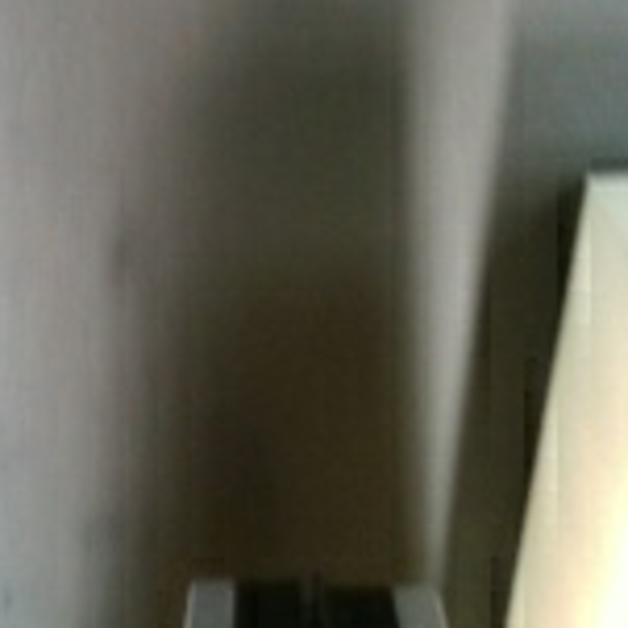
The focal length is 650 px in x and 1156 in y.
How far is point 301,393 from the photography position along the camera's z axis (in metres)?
0.135

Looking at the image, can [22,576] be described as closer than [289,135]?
No

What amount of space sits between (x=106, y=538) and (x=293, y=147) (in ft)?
0.218

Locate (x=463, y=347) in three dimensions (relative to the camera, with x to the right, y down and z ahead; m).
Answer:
(0.031, 0.004, 0.138)

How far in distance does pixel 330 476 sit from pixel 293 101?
0.053 metres

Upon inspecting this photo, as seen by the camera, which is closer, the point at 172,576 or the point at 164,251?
the point at 164,251

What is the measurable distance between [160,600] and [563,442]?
90 millimetres

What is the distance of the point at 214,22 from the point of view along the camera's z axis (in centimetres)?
10.5

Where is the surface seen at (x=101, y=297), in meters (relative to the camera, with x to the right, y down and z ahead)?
(-0.040, -0.002, 0.120)

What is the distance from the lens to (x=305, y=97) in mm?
112

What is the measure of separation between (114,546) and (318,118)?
7.2 cm

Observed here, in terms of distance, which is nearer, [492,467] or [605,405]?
[605,405]

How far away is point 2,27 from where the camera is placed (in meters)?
0.099

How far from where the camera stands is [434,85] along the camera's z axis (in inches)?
4.54

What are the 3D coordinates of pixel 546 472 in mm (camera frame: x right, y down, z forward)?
(51, 19, 149)

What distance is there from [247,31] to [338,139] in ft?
0.066

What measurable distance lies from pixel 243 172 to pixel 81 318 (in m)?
0.035

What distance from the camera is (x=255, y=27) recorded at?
0.349ft

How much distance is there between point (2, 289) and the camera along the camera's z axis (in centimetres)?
11.6

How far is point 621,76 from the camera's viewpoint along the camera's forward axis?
121mm

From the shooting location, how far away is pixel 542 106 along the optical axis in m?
0.120
